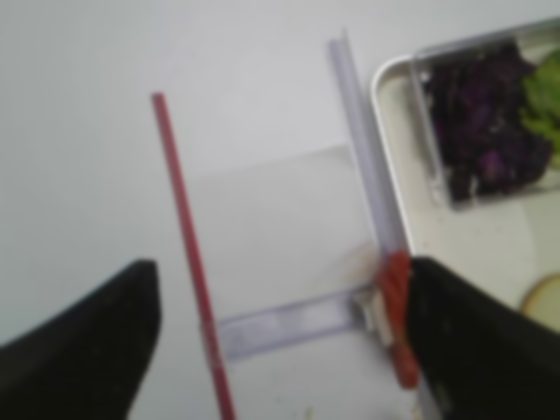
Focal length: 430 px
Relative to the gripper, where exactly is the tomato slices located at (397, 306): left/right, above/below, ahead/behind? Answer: Roughly 8.6 cm to the right, 12.5 cm down and 15.9 cm forward.
